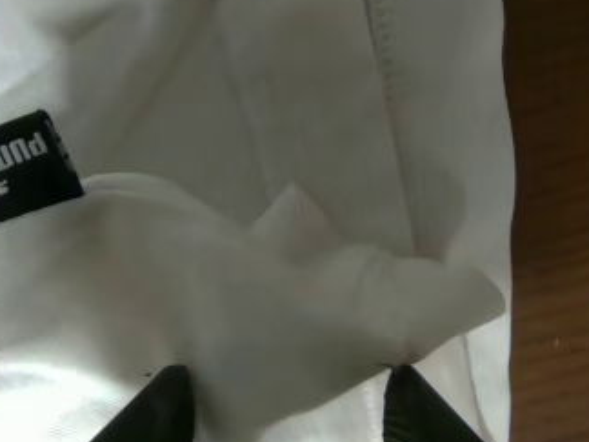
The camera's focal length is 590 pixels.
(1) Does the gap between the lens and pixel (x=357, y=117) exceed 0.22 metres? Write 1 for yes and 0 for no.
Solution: 0
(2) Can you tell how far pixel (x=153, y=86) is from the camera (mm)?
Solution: 106 millimetres
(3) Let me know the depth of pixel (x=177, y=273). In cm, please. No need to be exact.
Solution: 11 centimetres
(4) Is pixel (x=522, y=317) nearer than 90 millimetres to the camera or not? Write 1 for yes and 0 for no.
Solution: 0
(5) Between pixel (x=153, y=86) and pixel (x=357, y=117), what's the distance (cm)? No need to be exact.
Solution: 4 centimetres
